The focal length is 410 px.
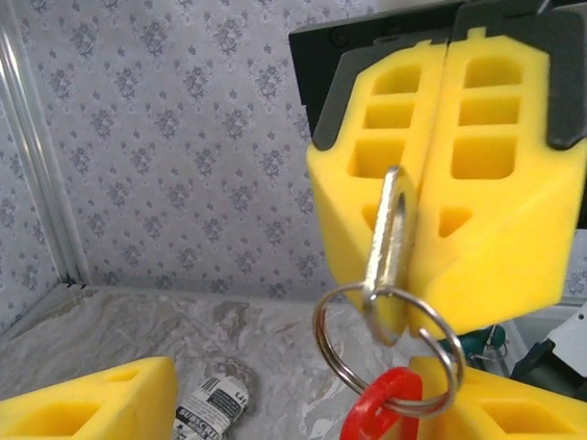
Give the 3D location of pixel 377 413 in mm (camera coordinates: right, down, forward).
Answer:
(15, 34, 72)

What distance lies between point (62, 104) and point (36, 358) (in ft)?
1.346

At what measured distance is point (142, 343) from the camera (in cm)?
61.9

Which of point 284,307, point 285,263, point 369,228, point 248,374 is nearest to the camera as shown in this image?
point 369,228

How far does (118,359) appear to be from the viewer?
1.936ft

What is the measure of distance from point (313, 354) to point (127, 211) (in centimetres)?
43.1

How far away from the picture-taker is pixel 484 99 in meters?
0.080

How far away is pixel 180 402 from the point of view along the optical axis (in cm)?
51.8

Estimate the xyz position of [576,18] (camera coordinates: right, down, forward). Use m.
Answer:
(0.058, -0.041, 0.085)

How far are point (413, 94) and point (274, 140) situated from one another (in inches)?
23.05

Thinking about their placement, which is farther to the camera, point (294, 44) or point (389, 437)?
point (294, 44)

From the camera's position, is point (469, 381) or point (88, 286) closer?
point (469, 381)

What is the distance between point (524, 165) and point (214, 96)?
62.4 centimetres

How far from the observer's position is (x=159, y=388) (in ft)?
0.268

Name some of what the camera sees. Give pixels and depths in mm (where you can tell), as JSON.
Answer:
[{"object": "keyring", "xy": [388, 339]}, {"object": "metal key", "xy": [389, 237], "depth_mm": 57}]

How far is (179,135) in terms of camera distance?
0.677 m

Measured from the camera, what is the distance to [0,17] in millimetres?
612

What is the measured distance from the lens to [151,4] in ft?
1.949
